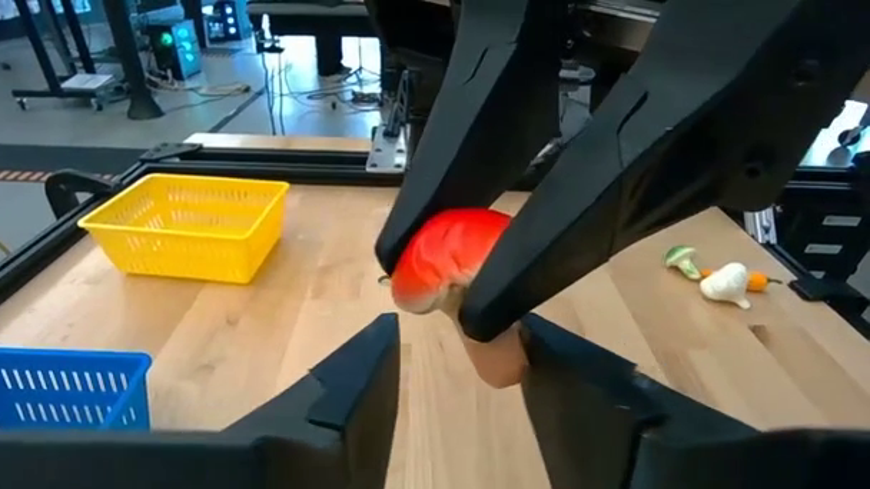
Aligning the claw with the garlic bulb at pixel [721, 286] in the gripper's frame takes 25.7 centimeters right and 10.2 centimeters down.
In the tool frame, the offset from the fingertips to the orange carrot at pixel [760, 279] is 30.7 centimeters right, 10.4 centimeters down and 29.7 centimeters forward.
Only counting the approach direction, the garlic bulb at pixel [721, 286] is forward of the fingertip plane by 27.6 centimeters.
